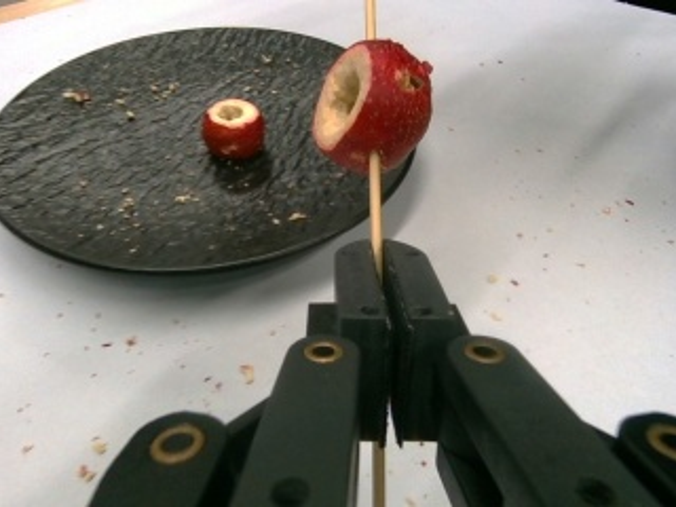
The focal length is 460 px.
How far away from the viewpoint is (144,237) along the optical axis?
0.182 metres

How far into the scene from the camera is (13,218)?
0.580 feet

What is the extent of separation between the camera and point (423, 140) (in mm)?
263

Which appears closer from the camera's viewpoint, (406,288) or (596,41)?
(406,288)

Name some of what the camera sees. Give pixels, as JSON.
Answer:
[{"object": "thin wooden skewer", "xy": [372, 208]}]

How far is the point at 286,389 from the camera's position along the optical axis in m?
0.063

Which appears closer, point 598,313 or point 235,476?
point 235,476

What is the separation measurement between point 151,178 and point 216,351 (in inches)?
3.79

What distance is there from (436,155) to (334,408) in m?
0.216

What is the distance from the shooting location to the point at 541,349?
0.573 feet

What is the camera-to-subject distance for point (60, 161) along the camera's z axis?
214 mm

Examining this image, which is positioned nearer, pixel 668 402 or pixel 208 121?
pixel 668 402

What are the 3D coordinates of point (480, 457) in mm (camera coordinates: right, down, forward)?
(20, 29, 66)

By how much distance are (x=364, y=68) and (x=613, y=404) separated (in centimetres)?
14.4

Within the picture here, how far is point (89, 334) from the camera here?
6.69 inches

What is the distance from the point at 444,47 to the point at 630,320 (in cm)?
24.5

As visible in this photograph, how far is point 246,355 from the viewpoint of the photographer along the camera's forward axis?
6.60 inches

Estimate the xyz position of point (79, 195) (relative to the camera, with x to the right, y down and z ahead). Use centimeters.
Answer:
(-11.4, -2.6, 19.9)
